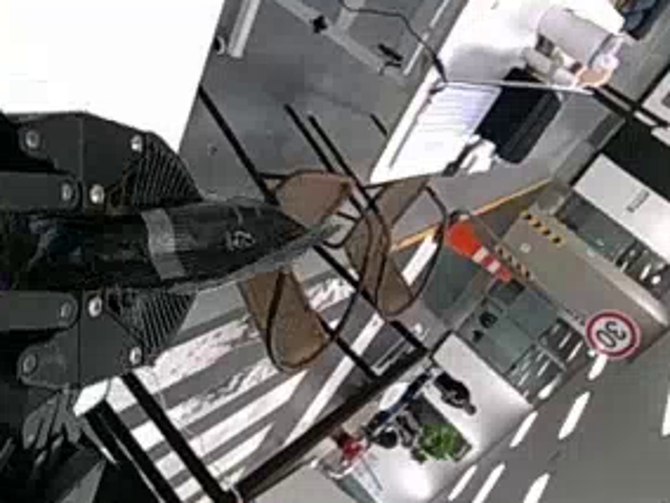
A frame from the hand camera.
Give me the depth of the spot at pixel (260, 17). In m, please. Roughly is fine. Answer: 1.57 m
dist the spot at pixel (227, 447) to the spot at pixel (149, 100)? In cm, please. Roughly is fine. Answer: 421 cm
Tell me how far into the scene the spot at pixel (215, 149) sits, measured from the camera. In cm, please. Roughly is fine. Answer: 185 cm
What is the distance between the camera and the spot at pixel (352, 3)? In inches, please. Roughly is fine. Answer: 48 in
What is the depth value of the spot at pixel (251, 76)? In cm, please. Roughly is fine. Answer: 171 cm
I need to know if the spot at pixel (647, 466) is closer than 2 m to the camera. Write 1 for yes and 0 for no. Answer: 0
